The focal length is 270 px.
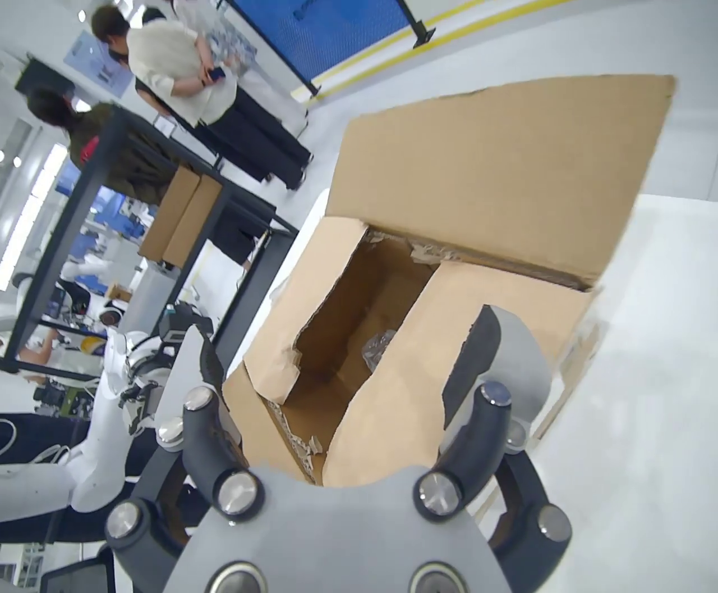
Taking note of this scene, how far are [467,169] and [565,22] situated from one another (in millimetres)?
1872

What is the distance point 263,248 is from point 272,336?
3.515 ft

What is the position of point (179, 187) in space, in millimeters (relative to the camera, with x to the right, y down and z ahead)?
(-533, -312, 780)

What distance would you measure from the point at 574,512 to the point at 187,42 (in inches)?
87.63

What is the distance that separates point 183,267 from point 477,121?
2.788 ft

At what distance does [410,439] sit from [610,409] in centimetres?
20.0

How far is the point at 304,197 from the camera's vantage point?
206.9 cm

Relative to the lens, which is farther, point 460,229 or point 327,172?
point 327,172

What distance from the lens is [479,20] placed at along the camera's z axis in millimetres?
1566

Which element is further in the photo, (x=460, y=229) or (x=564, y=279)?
(x=460, y=229)

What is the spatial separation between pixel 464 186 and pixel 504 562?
229 mm

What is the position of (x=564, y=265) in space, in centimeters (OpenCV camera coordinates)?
(12.7, -1.7, 16.5)

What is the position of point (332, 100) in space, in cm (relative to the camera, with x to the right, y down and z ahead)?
(-25.1, -185.3, 255.4)

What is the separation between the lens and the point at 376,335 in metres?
0.426

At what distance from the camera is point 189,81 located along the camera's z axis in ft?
4.543

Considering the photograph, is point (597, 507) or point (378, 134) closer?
point (597, 507)

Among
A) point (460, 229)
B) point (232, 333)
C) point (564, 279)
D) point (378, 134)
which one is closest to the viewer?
point (564, 279)

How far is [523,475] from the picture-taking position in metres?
0.073

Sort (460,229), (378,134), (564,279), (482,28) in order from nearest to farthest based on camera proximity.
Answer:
(564,279) → (460,229) → (378,134) → (482,28)

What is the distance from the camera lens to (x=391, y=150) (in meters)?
0.292

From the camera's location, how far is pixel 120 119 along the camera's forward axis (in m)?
0.642

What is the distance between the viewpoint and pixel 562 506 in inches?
9.25

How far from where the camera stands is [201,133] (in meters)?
1.731
